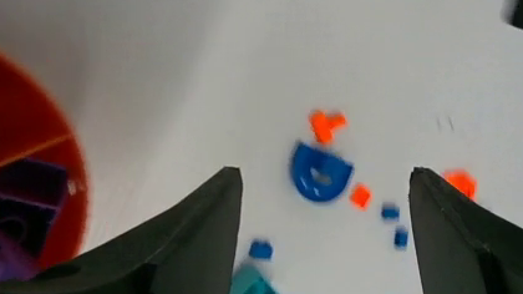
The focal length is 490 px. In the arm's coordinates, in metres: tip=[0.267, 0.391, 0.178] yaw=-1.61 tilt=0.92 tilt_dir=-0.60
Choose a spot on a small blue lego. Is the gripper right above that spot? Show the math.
Small blue lego: at (259, 248)
Going straight down, the gripper lands at: (146, 111)
Gap right in the picture ~ 0.073 m
Gap up in the picture ~ -0.107 m
Picture right, in the arm's axes = (cos(yaw), sin(yaw)) = (cos(-1.61), sin(-1.61)) = (-0.039, -0.999)
Picture up, in the arm's axes = (-sin(yaw), cos(yaw)) = (0.999, -0.039)
Move = gap right * picture right + gap up * picture up = 0.073 * (-0.039, -0.999) + (-0.107) * (0.999, -0.039) = (-0.110, -0.069) m
Target = tip + move = (0.267, 0.391) + (-0.110, -0.069) = (0.157, 0.322) m
Distance to move = sqrt((-0.110)**2 + (-0.069)**2) = 0.130 m
Lined up (within 0.02 m)? 0.130 >= 0.02, so no
